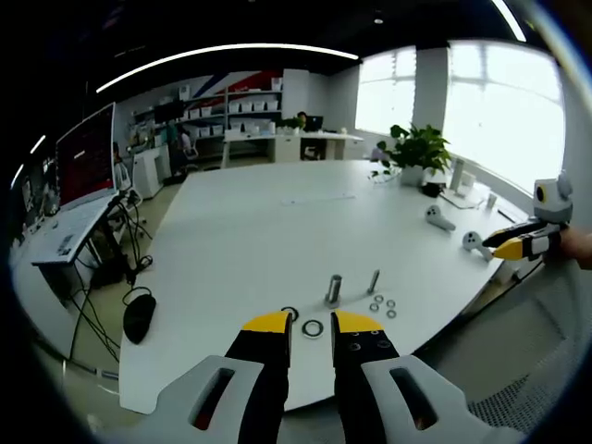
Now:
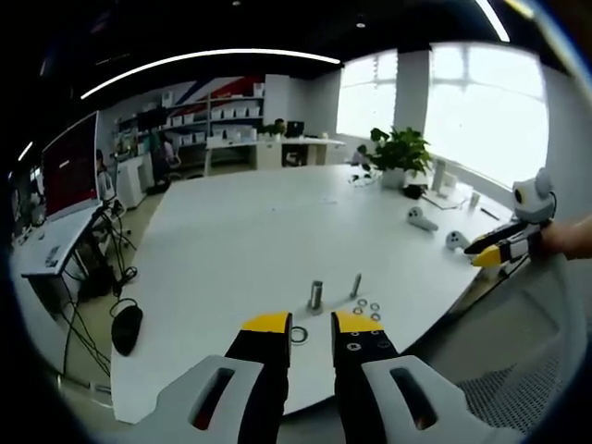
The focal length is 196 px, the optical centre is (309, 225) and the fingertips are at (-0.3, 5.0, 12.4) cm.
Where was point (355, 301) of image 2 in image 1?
[372, 297]
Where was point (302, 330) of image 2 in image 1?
[318, 323]
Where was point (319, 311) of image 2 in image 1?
[336, 305]
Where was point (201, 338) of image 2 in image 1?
[213, 329]
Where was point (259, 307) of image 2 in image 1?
[275, 300]
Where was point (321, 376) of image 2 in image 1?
[325, 374]
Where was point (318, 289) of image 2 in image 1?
[337, 284]
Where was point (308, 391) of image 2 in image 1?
[317, 386]
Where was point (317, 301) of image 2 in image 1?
[335, 295]
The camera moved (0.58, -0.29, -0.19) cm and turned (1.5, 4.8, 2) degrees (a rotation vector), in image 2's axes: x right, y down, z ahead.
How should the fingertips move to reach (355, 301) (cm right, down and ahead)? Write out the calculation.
Same point in image 1: (372, 297)
Lens distortion: small
Without the rotation = (372, 297) rotated by (-1.5, -4.8, -2) degrees = (357, 299)
Disparity in x = 357 - 355 = 2 px, too small to triangulate
Depth by eye ≈ 35.7 cm
Right of the camera ≈ 9.0 cm
Down from the camera ≈ 14.7 cm
From the fingertips = (right, down, depth) - fingertips = (9.0, 14.7, 35.7) - (-0.3, 5.0, 12.4) = (9.3, 9.7, 23.3) cm
Between the fingers? no
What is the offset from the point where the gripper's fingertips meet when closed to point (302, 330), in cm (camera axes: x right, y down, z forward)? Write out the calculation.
Same point in image 1: (318, 323)
Lens distortion: small
Without the rotation = (318, 323) rotated by (-1.5, -4.8, -2) degrees = (305, 329)
Disparity in x = 305 - 302 = 3 px, too small to triangulate
Depth by eye ≈ 29.7 cm
Right of the camera ≈ -1.1 cm
Down from the camera ≈ 17.6 cm
From the fingertips = (right, down, depth) - fingertips = (-1.1, 17.6, 29.7) - (-0.3, 5.0, 12.4) = (-0.8, 12.6, 17.3) cm
Between the fingers? no
